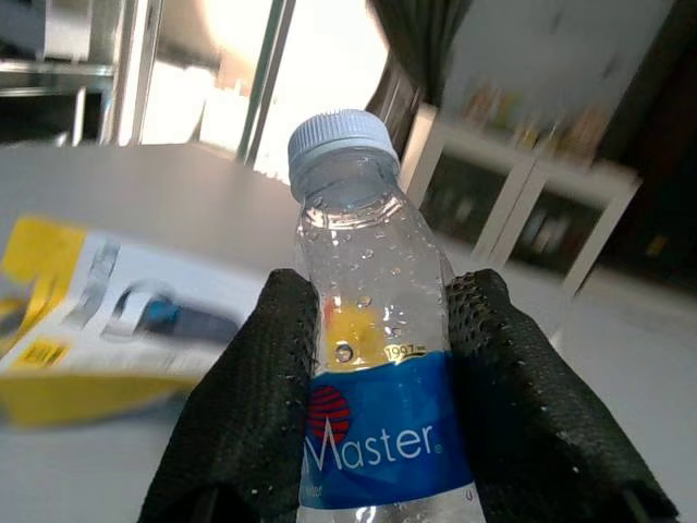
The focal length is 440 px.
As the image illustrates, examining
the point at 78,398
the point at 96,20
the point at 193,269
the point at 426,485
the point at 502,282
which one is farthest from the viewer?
the point at 96,20

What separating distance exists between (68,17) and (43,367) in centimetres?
114.3

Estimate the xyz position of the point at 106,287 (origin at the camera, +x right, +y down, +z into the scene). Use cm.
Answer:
(-13.7, 1.7, 24.5)

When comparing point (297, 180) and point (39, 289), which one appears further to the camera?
point (39, 289)

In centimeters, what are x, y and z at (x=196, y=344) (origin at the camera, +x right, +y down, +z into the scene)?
(-8.3, 4.7, 23.5)

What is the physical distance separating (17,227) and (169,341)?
0.314 ft

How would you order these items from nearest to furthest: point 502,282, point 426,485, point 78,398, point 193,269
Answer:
1. point 426,485
2. point 502,282
3. point 78,398
4. point 193,269

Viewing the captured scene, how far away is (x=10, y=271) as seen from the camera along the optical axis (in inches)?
8.77

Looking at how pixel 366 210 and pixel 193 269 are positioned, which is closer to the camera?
pixel 366 210

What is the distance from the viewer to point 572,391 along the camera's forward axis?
2.39 inches

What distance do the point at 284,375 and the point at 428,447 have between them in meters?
0.03

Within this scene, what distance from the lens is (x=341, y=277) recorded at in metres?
0.10

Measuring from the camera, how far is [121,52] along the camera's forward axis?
1298 millimetres

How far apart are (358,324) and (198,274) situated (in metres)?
0.20

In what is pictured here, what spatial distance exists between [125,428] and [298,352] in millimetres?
179

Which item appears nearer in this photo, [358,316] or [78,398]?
[358,316]

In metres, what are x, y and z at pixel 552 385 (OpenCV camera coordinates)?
(0.028, 0.018, 0.062)

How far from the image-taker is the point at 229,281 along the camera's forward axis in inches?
10.48

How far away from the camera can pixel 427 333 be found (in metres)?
0.09

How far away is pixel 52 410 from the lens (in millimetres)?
200

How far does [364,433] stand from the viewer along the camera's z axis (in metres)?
0.08

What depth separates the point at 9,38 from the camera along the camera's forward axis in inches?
37.08

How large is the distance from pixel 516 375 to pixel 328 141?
0.07m
